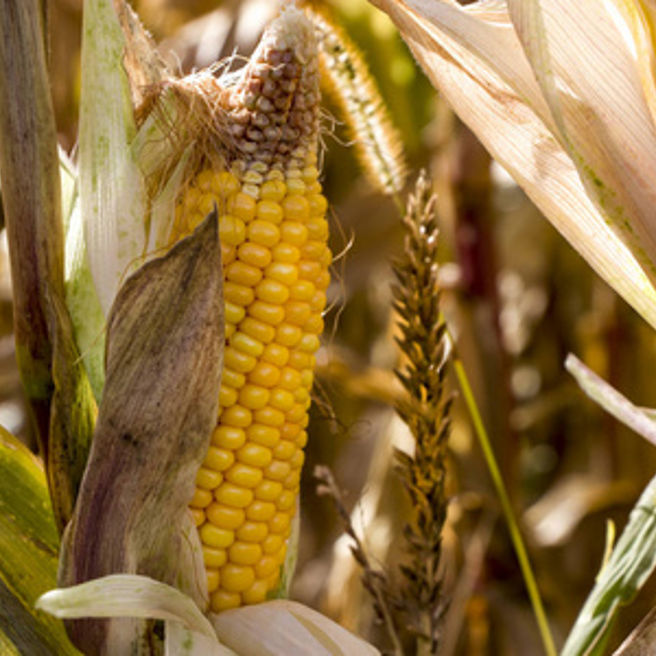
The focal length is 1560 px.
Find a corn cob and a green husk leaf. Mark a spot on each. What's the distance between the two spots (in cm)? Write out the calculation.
Corn cob: at (263, 309), depth ≈ 47.0 cm
Green husk leaf: at (125, 602), depth ≈ 42.9 cm
Gap in the image plane ≈ 8.9 cm
Depth gap = 47.0 − 42.9 = 4.1 cm
Total distance = √(gap in the image plane² + depth gap²) = √(8.9² + 4.1²) = 9.8 cm
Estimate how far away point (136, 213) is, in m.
0.468
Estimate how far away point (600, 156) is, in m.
0.511
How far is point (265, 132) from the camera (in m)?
0.472
